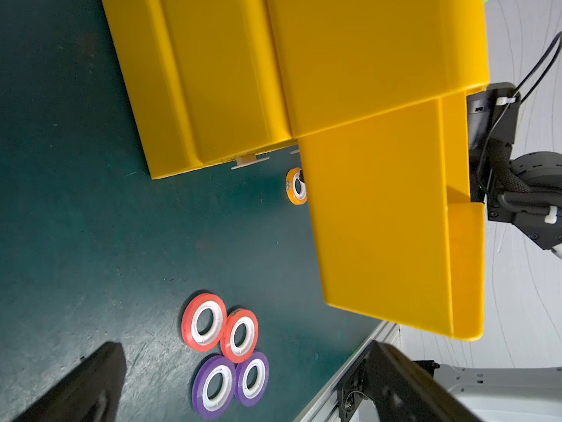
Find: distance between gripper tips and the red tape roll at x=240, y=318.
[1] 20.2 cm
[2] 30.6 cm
1
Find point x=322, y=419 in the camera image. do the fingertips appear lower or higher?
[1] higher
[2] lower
1
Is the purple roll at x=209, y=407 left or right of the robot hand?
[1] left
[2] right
1
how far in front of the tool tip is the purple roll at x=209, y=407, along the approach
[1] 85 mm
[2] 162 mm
1
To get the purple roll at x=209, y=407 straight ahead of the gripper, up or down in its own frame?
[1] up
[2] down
2
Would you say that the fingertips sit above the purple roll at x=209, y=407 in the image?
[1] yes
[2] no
1
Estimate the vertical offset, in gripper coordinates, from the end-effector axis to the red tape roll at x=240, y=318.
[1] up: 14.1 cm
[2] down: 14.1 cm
2
